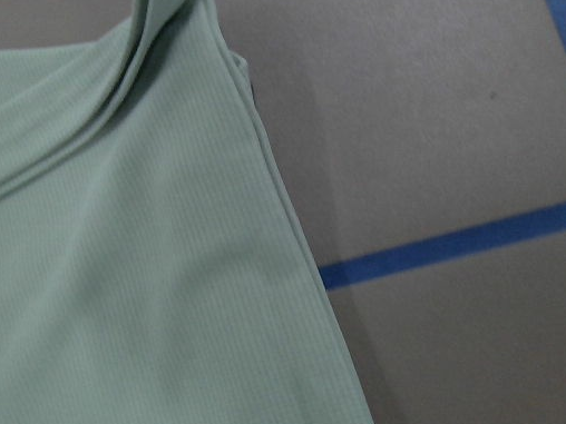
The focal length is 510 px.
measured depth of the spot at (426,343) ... 0.19 m
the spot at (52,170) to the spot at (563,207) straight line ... 0.22 m
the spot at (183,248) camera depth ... 0.21 m
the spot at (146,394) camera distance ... 0.21 m
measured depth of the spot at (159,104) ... 0.23 m
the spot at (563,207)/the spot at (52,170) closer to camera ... The spot at (563,207)
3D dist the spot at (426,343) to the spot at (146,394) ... 0.11 m
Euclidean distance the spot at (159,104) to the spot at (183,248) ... 0.07 m
